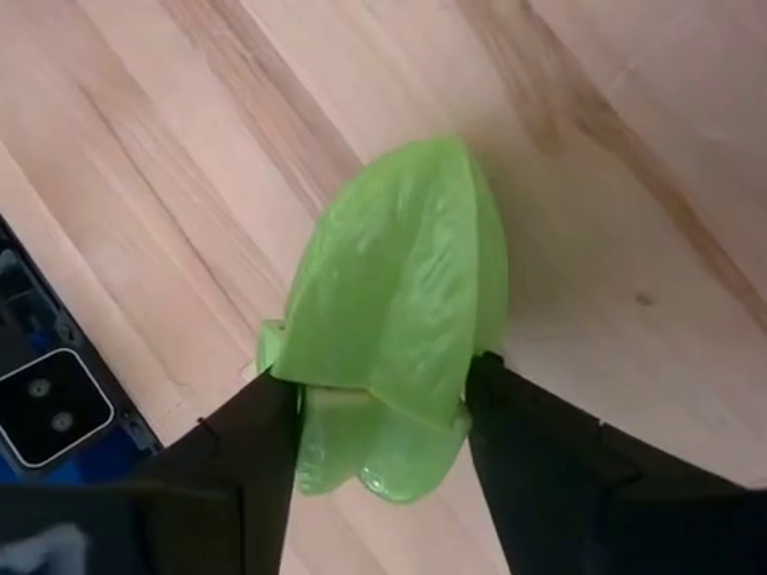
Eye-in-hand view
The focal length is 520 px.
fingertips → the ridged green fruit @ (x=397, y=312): 0.022 m
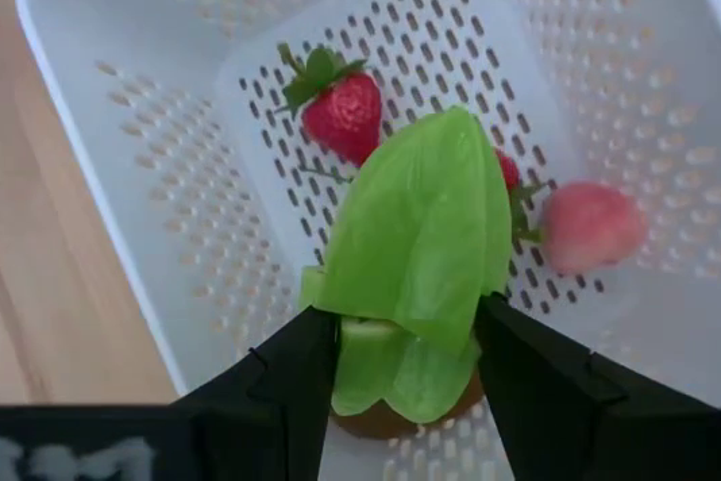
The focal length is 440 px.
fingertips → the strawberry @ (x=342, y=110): 0.084 m
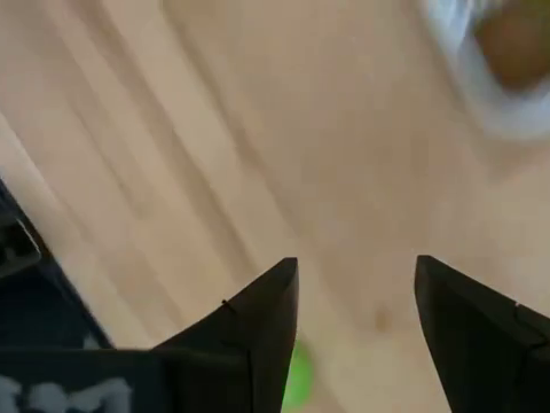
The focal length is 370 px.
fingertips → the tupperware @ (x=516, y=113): 0.190 m
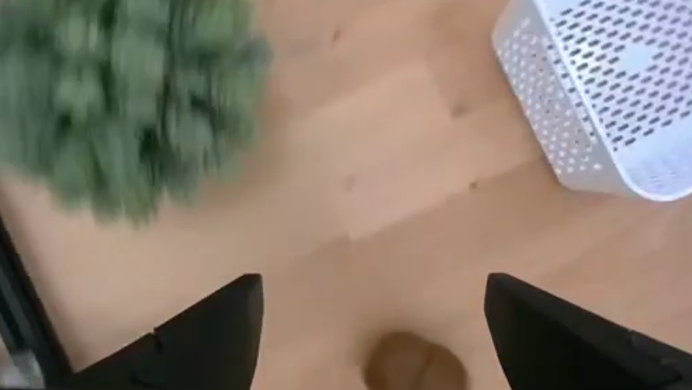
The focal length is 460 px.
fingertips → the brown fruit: 0.222 m
